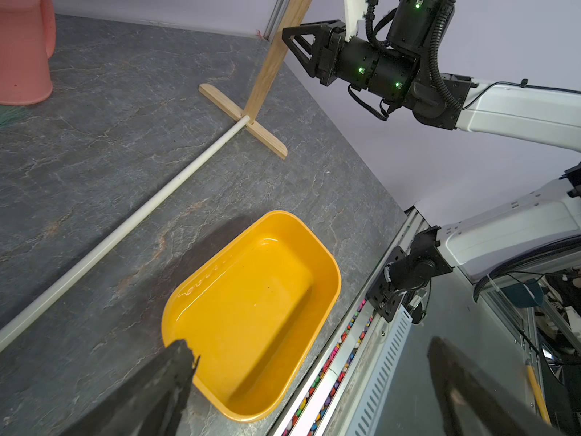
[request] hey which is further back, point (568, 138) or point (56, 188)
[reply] Point (56, 188).
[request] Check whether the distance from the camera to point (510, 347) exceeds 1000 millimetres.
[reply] No.
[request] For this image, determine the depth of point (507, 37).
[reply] 495 millimetres.
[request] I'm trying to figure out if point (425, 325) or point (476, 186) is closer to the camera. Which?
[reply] Point (425, 325).
